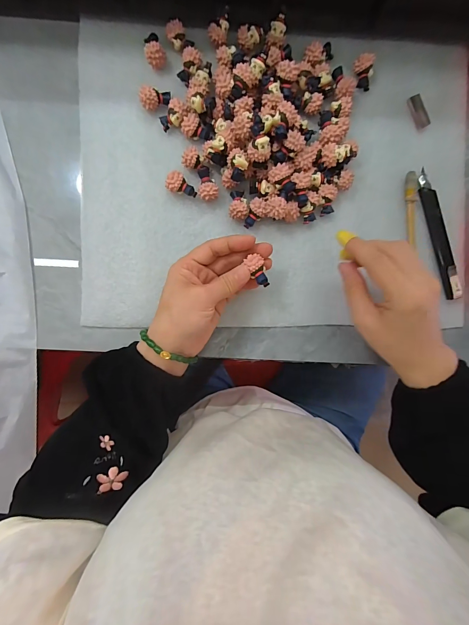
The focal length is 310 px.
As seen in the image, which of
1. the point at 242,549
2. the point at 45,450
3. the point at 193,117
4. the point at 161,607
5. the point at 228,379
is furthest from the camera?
the point at 228,379

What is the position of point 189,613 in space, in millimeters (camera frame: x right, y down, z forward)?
(-23, 157, 160)

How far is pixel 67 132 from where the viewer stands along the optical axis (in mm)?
311

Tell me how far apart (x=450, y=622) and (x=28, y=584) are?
0.824 ft

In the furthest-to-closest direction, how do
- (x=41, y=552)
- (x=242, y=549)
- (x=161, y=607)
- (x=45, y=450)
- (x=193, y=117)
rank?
(x=193, y=117), (x=45, y=450), (x=41, y=552), (x=242, y=549), (x=161, y=607)

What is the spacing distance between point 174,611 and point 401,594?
12.7cm

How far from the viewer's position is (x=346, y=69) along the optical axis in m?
0.317

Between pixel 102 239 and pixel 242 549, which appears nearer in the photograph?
pixel 242 549

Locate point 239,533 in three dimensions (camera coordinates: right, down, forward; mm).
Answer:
(3, 146, 202)

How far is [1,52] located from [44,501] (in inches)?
17.04

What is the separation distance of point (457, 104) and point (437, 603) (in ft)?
1.432

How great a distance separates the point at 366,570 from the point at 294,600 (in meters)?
0.051

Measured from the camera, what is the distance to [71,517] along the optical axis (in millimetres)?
249

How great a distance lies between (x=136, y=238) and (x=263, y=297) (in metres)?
0.144

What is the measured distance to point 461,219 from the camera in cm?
33.4

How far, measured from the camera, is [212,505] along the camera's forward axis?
0.215 meters

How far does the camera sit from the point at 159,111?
1.021 feet

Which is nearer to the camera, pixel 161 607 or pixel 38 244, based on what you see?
pixel 161 607

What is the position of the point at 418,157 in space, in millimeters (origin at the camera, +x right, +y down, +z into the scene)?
(195, -165, 325)

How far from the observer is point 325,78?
0.307 meters

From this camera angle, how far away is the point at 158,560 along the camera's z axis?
0.177m

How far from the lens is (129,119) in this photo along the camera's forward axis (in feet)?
1.021

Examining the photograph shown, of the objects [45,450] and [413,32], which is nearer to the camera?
[45,450]
